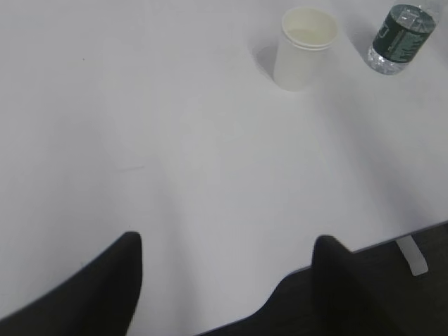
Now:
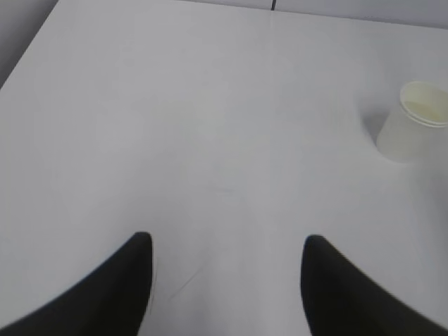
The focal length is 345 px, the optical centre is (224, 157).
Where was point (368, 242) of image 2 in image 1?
[284, 175]
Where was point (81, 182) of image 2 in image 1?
out of view
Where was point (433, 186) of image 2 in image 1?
[330, 106]
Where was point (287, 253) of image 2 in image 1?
[212, 209]
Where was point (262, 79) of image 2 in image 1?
[145, 35]
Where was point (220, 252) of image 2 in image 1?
[145, 230]
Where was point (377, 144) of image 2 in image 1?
[274, 78]
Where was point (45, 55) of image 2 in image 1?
out of view
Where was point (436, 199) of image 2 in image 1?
[334, 118]
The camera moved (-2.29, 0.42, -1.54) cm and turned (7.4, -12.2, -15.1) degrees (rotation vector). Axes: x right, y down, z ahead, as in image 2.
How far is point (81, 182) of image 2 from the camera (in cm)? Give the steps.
Same point in image 1: out of view, so can't triangulate
Estimated depth ≈ 39.0 cm
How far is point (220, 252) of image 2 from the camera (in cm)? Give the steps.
Same point in image 1: (145, 230)
Lens distortion: small
With the camera's turn undone = (145, 230) rotated by (-7.4, 12.2, 15.1) degrees = (196, 261)
Parallax in x = 196 - 220 = -24 px
Pixels from centre = 196 - 224 = -28 px
Depth = (focal length × move right - pixels from centre × move ahead) / parallax = (345 × (-2.29) - (-28) × (-1.54)) / (-24) = (-790.05 - 43.12) / (-24) = -833.17 / (-24) = 34.7 cm
